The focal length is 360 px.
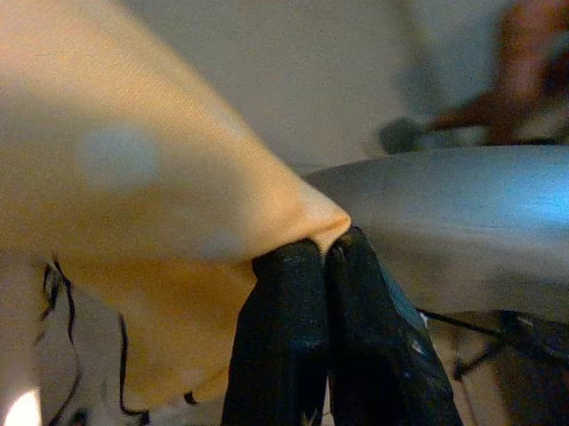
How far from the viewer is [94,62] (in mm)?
63

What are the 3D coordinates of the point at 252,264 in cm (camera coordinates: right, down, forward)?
(-0.7, 1.0, 7.5)

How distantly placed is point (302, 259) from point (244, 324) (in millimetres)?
17

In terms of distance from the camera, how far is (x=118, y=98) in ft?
0.208

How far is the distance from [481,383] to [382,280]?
3.248 ft

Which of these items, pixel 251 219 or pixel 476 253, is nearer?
pixel 251 219

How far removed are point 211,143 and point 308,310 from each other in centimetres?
3.5

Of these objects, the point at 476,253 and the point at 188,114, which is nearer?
the point at 188,114

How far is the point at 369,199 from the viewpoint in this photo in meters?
0.216

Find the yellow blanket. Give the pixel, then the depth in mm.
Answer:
[159,177], 68 mm

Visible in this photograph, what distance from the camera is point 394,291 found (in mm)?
70

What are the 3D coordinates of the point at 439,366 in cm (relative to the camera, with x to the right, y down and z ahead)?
(2.6, 2.6, 6.1)

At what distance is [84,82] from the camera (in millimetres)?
62

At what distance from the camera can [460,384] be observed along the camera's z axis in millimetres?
830

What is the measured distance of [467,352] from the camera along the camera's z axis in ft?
2.865

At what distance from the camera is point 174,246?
0.077 metres
